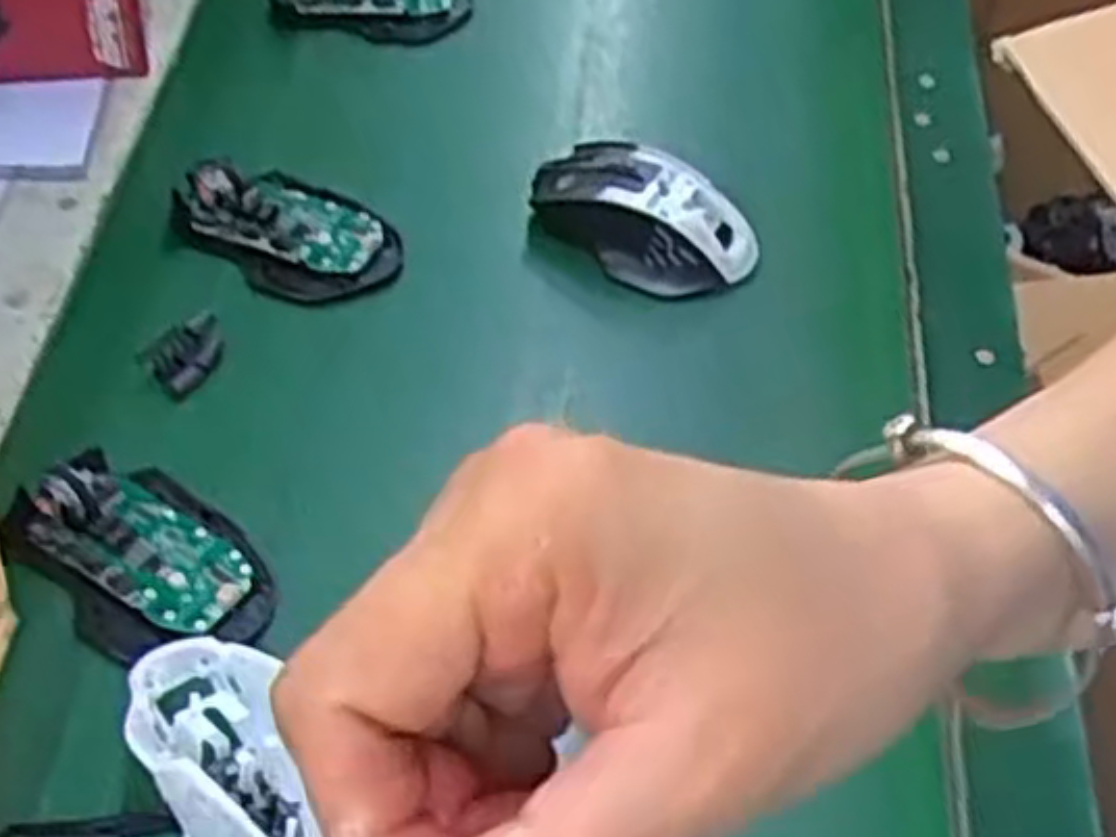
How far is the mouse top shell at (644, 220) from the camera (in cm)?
70.6
